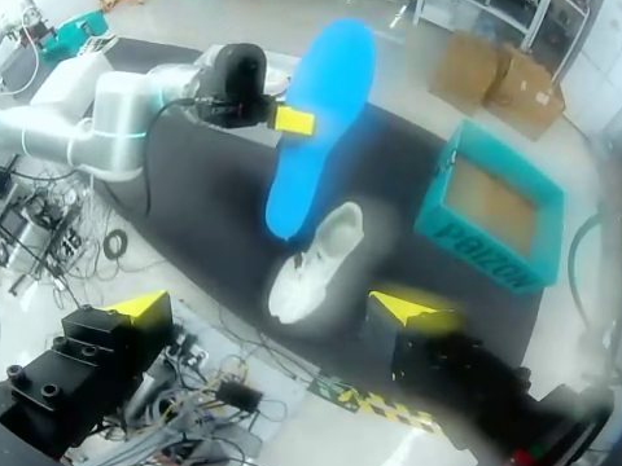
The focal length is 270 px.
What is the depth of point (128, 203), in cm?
73.8
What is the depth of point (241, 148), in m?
0.764
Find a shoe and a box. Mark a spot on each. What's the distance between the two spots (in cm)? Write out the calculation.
Shoe: at (322, 254), depth ~ 46.5 cm
Box: at (436, 227), depth ~ 53.8 cm
Gap across the image ~ 28.5 cm
Depth gap = 53.8 - 46.5 = 7.3 cm
Distance = sqrt(gap across the image**2 + depth gap**2) = sqrt(28.5**2 + 7.3**2) = 29.4 cm
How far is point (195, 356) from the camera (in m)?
1.089
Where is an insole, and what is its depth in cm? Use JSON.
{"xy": [336, 78], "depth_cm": 24.2}
